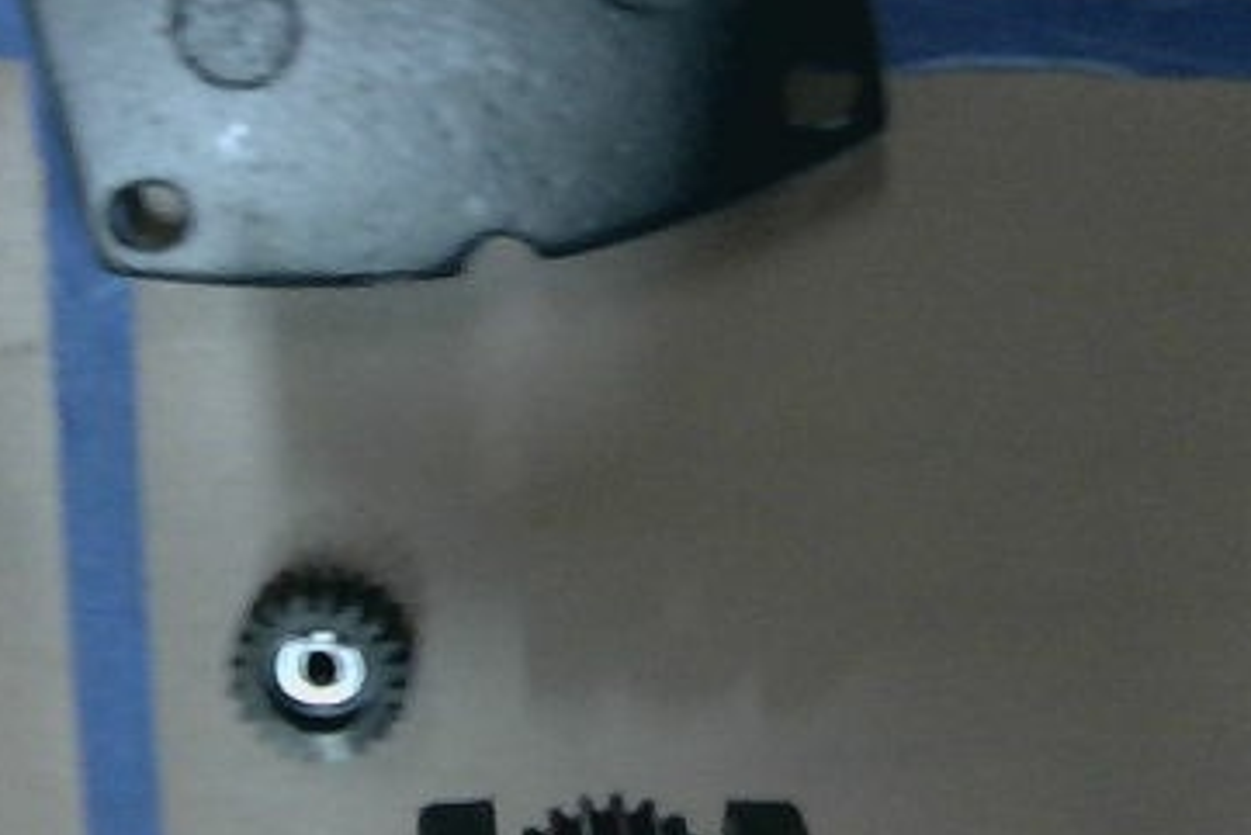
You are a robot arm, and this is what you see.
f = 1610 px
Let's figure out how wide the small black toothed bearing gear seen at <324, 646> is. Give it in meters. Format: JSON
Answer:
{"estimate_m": 0.021}
